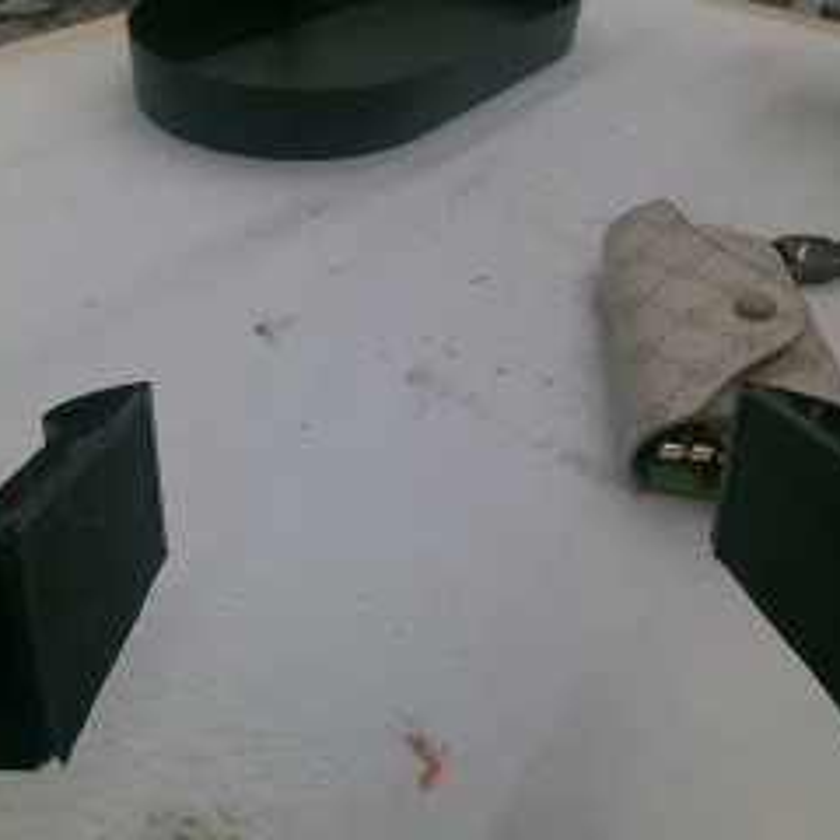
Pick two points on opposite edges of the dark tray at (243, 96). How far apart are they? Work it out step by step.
Real size: about 19.4 cm
Opposite edges: (134, 80), (519, 80)
Size in the image = 519 - 134 = 385 px
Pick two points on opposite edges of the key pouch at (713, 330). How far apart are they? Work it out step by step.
Real size: about 5.8 cm
Opposite edges: (620, 381), (795, 287)
Size in the image = sqrt((795 - 620)^2 + (381 - 287)^2) = 199 px
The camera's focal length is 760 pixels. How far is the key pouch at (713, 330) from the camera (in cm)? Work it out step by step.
Depth = focal length * real size / size in the image = 760 * 5.8 / 199 = 22.2 cm
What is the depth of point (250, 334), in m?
0.237
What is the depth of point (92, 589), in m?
0.084
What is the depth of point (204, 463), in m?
0.197
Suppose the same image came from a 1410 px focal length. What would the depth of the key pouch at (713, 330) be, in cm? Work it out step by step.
Depth = focal length * real size / size in the image = 1410 * 5.8 / 199 = 41.1 cm
